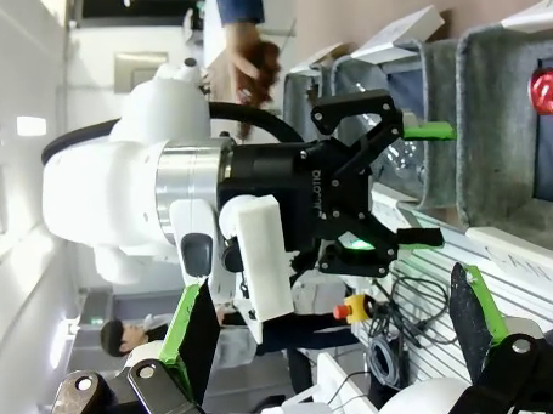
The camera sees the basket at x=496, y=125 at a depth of 0.46 m.
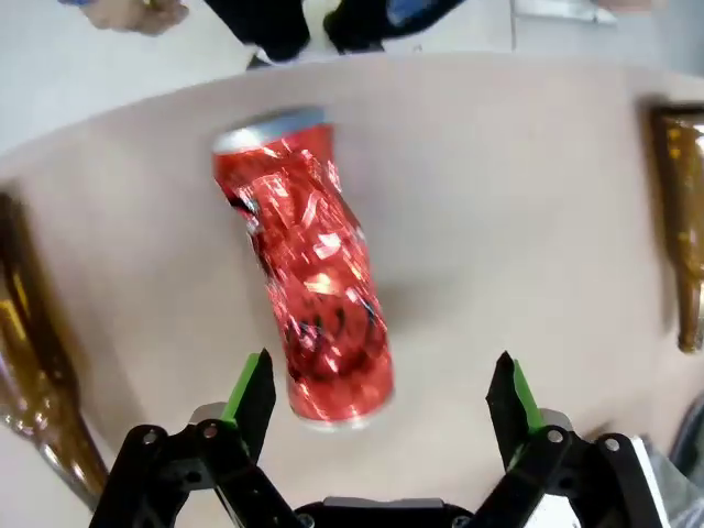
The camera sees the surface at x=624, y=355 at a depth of 0.26 m.
